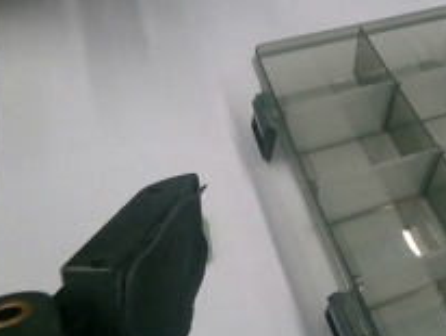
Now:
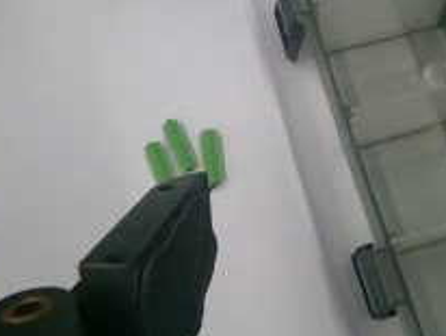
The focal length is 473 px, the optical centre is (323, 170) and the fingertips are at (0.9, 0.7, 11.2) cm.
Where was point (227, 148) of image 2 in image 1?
[213, 232]
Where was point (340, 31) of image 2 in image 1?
[306, 135]
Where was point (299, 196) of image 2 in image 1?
[277, 267]
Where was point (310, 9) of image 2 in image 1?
[281, 116]
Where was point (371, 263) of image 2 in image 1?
[340, 306]
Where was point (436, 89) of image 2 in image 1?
[382, 166]
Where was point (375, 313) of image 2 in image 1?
out of view
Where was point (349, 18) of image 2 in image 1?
[312, 124]
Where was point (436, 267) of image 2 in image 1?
[399, 320]
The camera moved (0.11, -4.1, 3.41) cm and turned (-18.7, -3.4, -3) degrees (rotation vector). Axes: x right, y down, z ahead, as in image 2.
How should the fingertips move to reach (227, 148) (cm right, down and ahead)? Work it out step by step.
In image 1: (213, 232)
Lens distortion: small
Without the rotation = (213, 232) rotated by (18.7, 3.4, 3) degrees = (242, 71)
Shift in y = 71 - 148 = -77 px
Pixels from centre = 71 - 170 = -99 px
Depth = (focal length * move down - pixels from centre * move ahead) / shift = (473 * (-4.1) - (-99) * 3.41) / (-77) = (-1939.3 - (-337.59)) / (-77) = -1601.71 / (-77) = 20.8 cm
Right of the camera = (x - centre x) * depth / focal length = (227 - 323) * 20.8 / 473 = -4.2 cm
Down from the camera = (y - centre y) * depth / focal length = (148 - 170) * 20.8 / 473 = -1.0 cm
Offset = (right, down, depth) - fingertips = (-4.2, -1.0, 20.8) - (0.9, 0.7, 11.2) = (-5.1, -1.7, 9.6) cm
Would the fingertips close on that exact spot? no
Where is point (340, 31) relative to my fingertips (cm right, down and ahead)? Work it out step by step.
In image 1: (306, 135)
Lens distortion: small
Without the rotation = (306, 135) rotated by (18.7, 3.4, 3) degrees = (340, -30)
Shift in y = -30 - 31 = -61 px
Pixels from centre = -30 - 170 = -200 px
Depth = (focal length * move down - pixels from centre * move ahead) / shift = (473 * (-4.1) - (-200) * 3.41) / (-61) = (-1939.3 - (-682)) / (-61) = -1257.3 / (-61) = 20.6 cm
Right of the camera = (x - centre x) * depth / focal length = (340 - 323) * 20.6 / 473 = 0.7 cm
Down from the camera = (y - centre y) * depth / focal length = (31 - 170) * 20.6 / 473 = -6.1 cm
Offset = (right, down, depth) - fingertips = (0.7, -6.1, 20.6) - (0.9, 0.7, 11.2) = (-0.2, -6.8, 9.4) cm
Would the fingertips close on that exact spot? no
